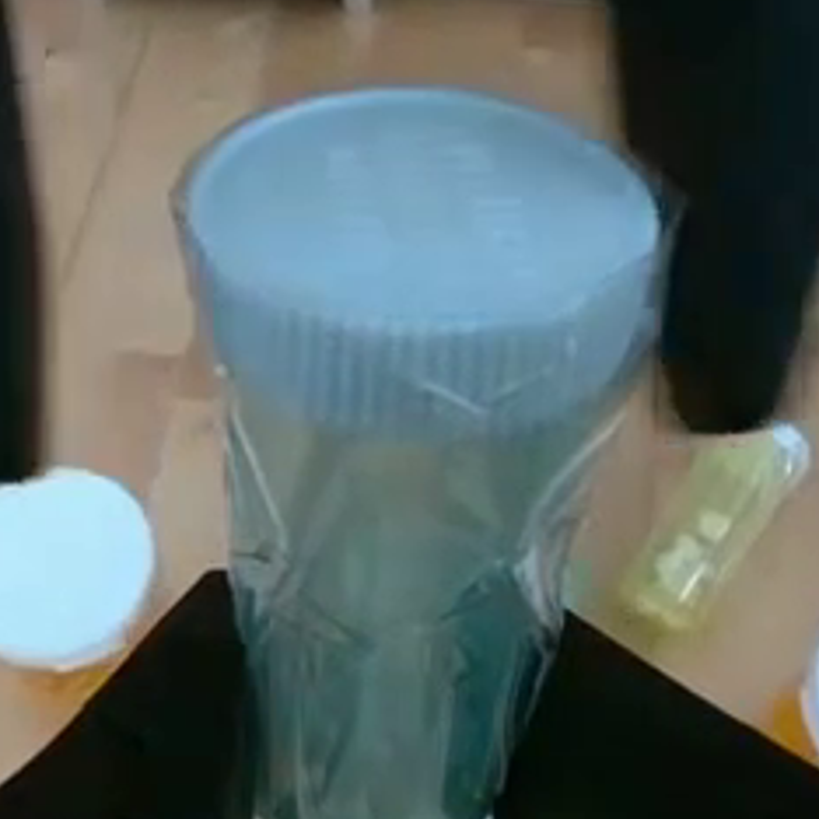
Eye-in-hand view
Prompt: I need the width of the pale ribbed cap. I need it in cm.
Response: 2.7 cm

Prompt: depth of the translucent green bottle
[A] 6.9 cm [B] 13.9 cm
Response: A

Prompt: Camera distance of the pale ribbed cap?
[A] 14.5 cm [B] 4.5 cm [C] 6.6 cm [D] 9.8 cm
Response: C

